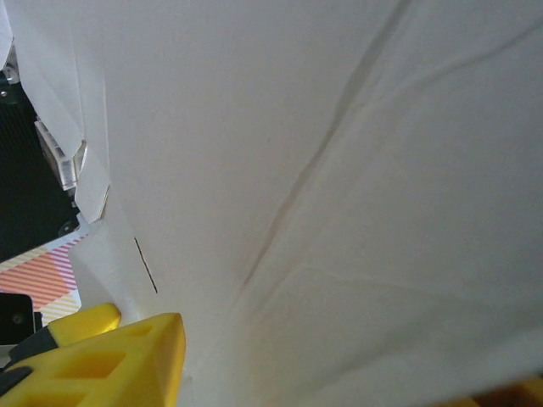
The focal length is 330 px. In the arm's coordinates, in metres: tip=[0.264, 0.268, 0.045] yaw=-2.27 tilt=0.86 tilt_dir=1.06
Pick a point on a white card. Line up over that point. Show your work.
White card: pixel (322, 127)
Spot straight below the gripper: (344, 274)
Offset right in the image ≈ -0.014 m
Offset up in the image ≈ 0.047 m
Image right, in the arm's axes = (cos(yaw), sin(yaw)) = (cos(-2.27), sin(-2.27)) = (-0.644, -0.765)
Image up, in the arm's axes = (-sin(yaw), cos(yaw)) = (0.765, -0.644)
Move = offset right × image right + offset up × image up = -0.014 × (-0.644, -0.765) + 0.047 × (0.765, -0.644) = (0.045, -0.020) m
Target = tip + move = (0.264, 0.268) + (0.045, -0.020) = (0.309, 0.248) m
Distance to move = √(0.045² + (-0.020)²) = 0.049 m
Lined up already (within 0.02 m)? 0.049 ≥ 0.02, so no
